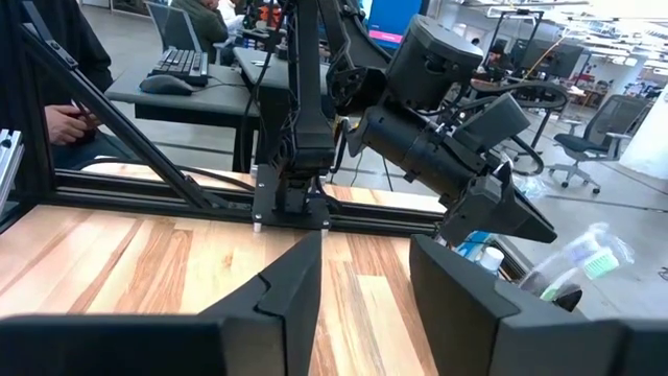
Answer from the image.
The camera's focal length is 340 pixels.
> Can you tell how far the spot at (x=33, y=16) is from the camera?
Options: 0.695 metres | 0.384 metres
0.384 metres
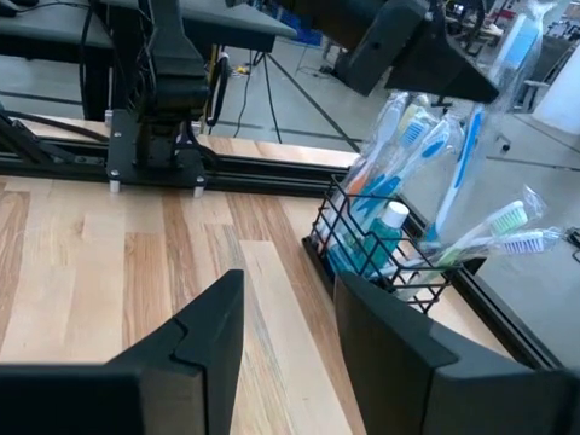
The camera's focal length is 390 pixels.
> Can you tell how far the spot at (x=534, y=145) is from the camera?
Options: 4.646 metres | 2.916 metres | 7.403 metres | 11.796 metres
4.646 metres
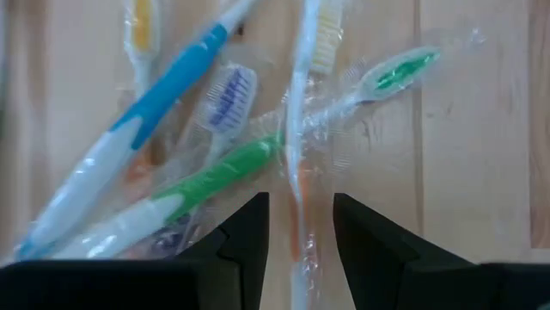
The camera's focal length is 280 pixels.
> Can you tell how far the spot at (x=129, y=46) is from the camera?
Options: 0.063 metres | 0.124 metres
0.124 metres
